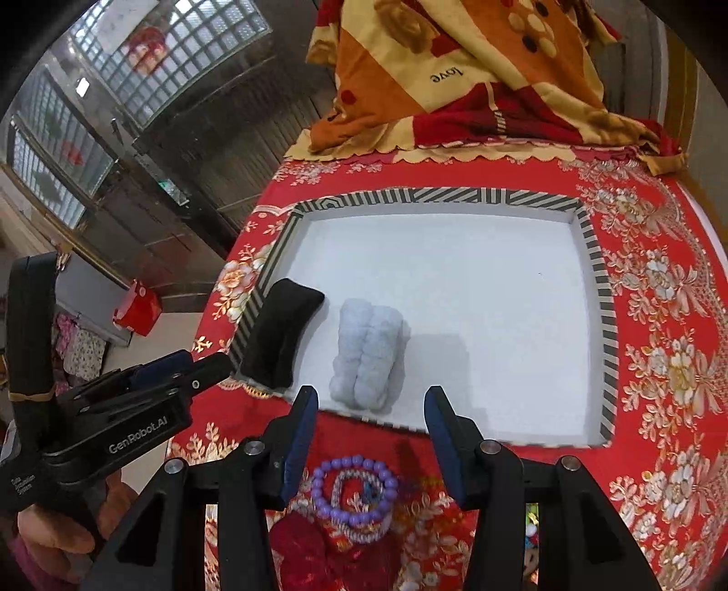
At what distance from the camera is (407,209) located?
11.57 inches

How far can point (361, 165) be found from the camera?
1.274 ft

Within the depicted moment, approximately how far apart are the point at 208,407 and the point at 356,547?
8.79 inches

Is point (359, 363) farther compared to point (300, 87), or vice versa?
point (300, 87)

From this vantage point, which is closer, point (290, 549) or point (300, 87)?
point (290, 549)

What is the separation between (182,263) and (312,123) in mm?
1173

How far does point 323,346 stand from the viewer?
262 mm

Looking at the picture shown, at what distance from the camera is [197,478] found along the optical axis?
6.3cm

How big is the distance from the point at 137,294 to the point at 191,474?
2.457m

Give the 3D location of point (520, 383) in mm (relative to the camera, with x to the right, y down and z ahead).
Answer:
(118, 47, 190)

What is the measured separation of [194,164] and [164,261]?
0.869m

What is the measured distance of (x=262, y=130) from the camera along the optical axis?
65.0 cm

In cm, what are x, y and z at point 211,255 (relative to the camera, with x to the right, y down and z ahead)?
(-74.4, -32.2, 116.6)

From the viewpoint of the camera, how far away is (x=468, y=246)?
0.257 m

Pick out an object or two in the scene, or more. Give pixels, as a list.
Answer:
- black fuzzy band [280,332]
- purple bead bracelet [355,491]
- light blue fuzzy band [369,355]

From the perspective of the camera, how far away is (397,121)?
0.365 m

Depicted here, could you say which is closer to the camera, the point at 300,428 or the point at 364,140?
the point at 300,428

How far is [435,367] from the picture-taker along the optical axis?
219 millimetres
